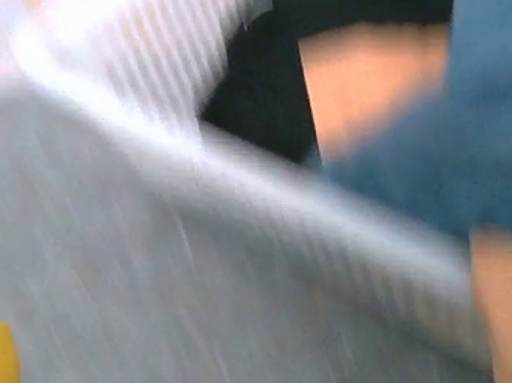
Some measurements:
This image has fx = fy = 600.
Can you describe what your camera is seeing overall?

The view is badly blurred, but a whitish container with a thick rim runs diagonally across it. Beyond the rim are black, tan and blue areas that I can't identify for certain. A grey surface fills the lower left, with a bit of yellow at the left edge.

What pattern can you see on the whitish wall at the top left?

Thin parallel stripes or ridges

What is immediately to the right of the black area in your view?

A tan, orange-ish patch

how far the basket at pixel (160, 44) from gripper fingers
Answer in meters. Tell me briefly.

0.309 m away.

